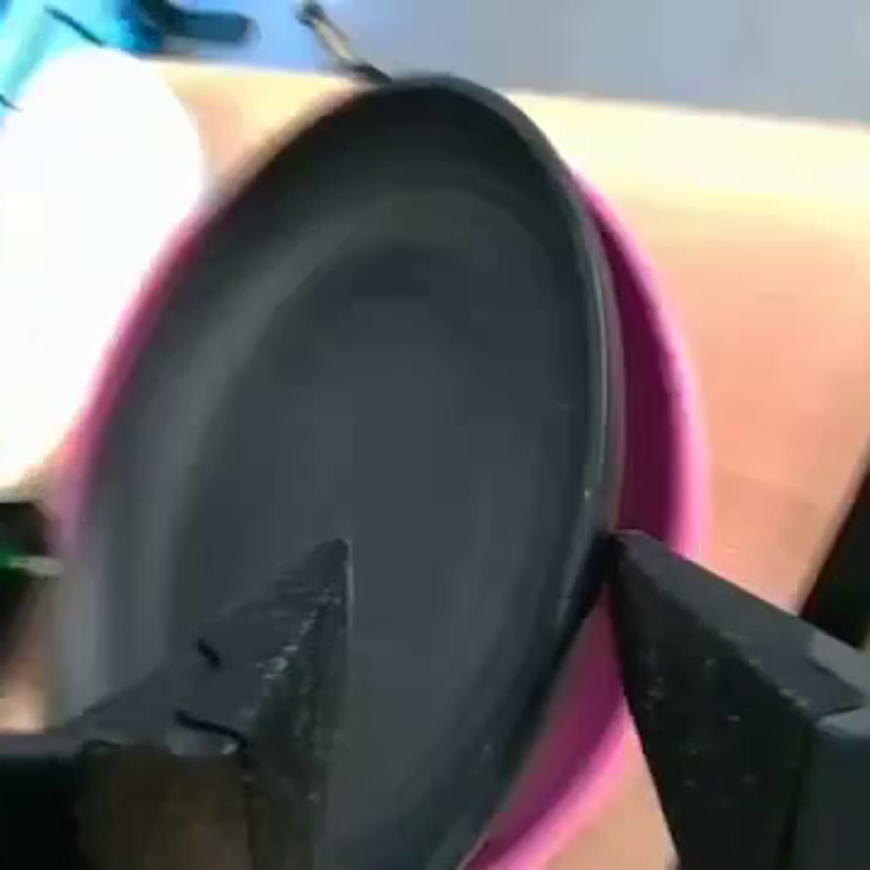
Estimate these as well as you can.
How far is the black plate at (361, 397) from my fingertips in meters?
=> 0.097m
